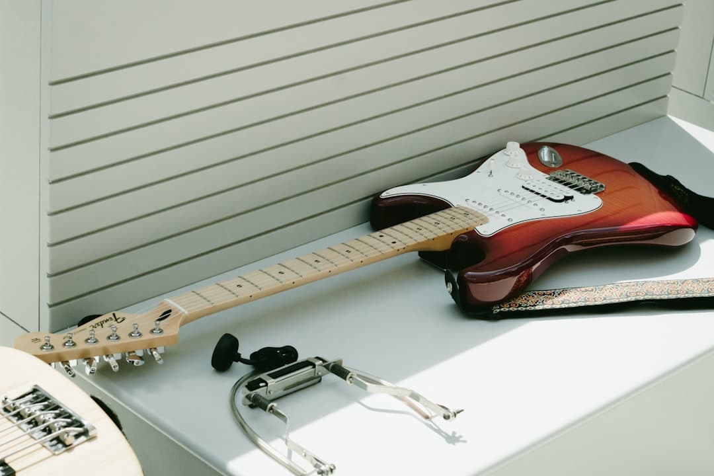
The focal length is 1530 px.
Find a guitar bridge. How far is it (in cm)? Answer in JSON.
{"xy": [576, 181], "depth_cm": 215.1}
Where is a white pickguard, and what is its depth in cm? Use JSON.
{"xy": [506, 192], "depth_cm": 212.0}
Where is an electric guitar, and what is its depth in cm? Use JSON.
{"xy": [439, 227], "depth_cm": 200.8}
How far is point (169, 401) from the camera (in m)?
1.780
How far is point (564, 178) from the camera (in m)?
2.165
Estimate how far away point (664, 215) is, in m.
2.074
